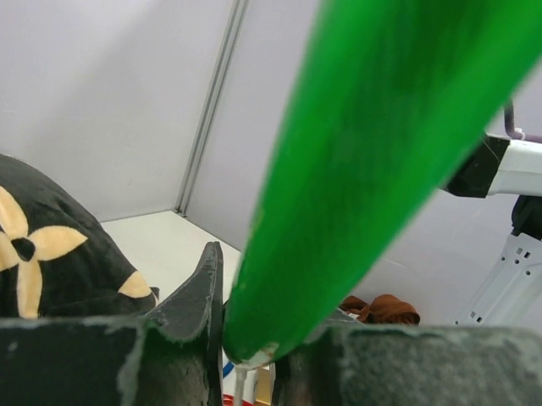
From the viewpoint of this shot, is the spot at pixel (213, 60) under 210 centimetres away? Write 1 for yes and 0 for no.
1
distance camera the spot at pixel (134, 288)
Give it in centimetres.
53.7 centimetres
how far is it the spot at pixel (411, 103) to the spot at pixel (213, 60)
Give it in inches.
40.4 inches
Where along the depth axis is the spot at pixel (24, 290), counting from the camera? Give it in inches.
16.1 inches
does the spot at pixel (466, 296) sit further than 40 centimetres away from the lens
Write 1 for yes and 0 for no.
1
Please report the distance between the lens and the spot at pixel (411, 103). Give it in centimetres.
4.9 centimetres
